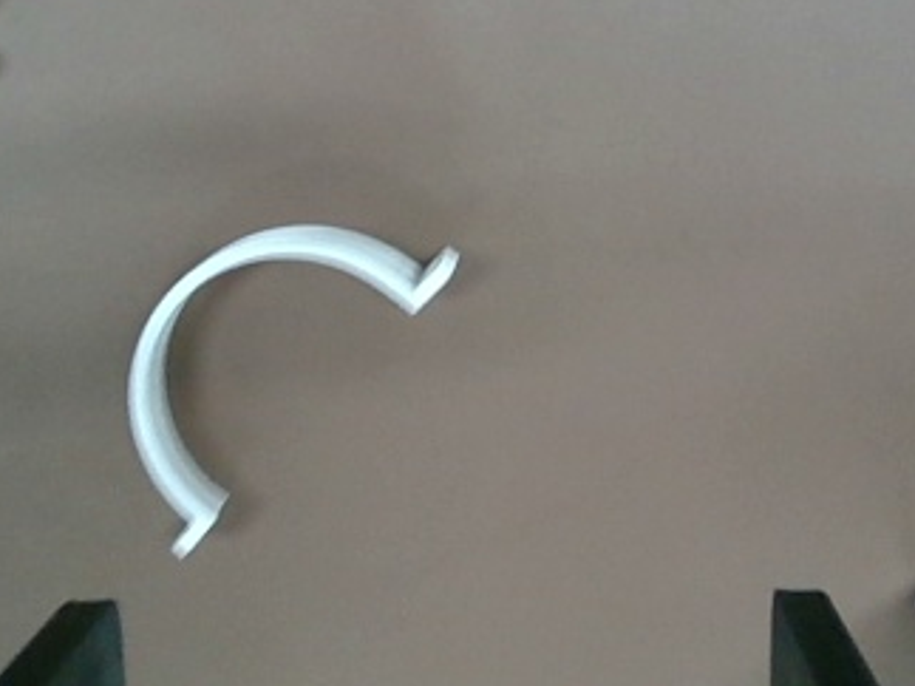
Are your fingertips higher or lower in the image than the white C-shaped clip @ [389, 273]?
Lower.
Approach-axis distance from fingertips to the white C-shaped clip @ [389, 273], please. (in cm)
34.9 centimeters.
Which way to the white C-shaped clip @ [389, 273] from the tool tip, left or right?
Left.
